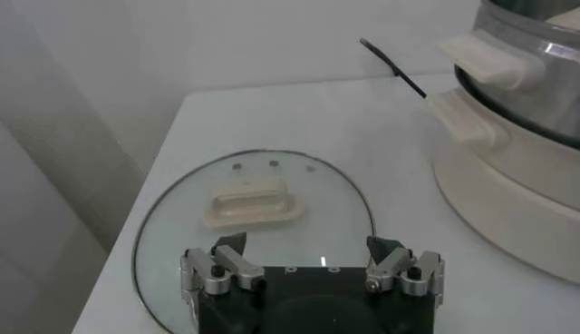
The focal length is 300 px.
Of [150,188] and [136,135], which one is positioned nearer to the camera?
[150,188]

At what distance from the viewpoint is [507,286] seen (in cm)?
29.5

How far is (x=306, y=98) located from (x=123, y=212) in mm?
632

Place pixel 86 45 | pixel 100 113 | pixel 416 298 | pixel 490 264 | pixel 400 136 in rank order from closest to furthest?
pixel 416 298 < pixel 490 264 < pixel 400 136 < pixel 86 45 < pixel 100 113

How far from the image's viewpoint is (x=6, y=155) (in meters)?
0.517

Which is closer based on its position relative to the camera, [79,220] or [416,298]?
[416,298]

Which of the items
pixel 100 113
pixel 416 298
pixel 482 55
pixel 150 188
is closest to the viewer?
pixel 416 298

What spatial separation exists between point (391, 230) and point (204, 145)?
12.61 inches

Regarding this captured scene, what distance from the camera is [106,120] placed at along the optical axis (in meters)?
0.664

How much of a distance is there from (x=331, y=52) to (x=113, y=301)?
55.0 centimetres

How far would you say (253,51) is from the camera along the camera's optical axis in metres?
0.596

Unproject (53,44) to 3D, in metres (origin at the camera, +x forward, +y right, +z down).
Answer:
(0.559, -0.452, -0.233)

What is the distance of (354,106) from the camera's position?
0.564m

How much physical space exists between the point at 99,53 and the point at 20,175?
0.268 metres

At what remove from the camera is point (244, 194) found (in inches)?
12.89

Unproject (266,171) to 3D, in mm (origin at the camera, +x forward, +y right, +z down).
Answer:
(428, -35, 5)

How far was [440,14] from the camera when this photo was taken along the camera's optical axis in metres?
0.572

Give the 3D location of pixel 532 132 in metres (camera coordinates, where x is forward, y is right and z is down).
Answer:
(0.242, 0.198, -0.030)

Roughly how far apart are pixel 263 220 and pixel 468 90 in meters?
0.252

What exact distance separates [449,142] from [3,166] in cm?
70.8

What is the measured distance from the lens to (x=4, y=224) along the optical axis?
19.73 inches

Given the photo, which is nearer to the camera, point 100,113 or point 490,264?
point 490,264

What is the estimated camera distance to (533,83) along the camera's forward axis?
0.230 meters
